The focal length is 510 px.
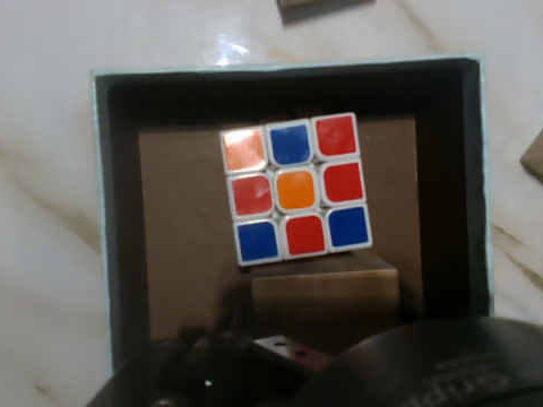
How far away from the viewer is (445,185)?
0.761ft

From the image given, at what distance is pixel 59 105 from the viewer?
25.5 cm

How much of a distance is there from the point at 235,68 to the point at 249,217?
0.189ft

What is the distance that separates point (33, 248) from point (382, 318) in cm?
17.5

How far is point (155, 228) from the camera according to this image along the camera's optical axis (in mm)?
258

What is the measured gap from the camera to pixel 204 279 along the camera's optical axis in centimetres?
26.1

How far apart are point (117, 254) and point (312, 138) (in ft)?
0.294

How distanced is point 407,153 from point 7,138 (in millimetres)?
203

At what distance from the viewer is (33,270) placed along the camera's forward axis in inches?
10.10

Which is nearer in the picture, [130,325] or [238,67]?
[238,67]

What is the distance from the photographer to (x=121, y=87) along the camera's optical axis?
198 mm

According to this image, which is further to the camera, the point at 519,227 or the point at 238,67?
the point at 519,227

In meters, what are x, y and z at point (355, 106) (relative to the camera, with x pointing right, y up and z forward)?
(0.043, 0.049, 0.261)

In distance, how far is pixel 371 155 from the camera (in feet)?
0.868

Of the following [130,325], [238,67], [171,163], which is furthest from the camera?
[171,163]

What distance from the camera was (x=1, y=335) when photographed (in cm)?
25.6

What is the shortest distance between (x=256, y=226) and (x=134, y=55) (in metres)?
0.117

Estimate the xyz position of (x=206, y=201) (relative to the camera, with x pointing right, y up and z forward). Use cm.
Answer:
(-3.3, 0.1, 26.0)

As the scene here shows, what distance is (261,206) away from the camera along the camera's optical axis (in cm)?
20.3

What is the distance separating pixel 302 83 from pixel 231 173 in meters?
0.047

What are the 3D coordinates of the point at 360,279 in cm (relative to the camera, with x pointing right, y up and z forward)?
(3.4, -2.9, 19.4)

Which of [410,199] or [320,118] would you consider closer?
[320,118]

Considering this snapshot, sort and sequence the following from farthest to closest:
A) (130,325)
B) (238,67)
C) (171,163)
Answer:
(171,163) > (130,325) > (238,67)
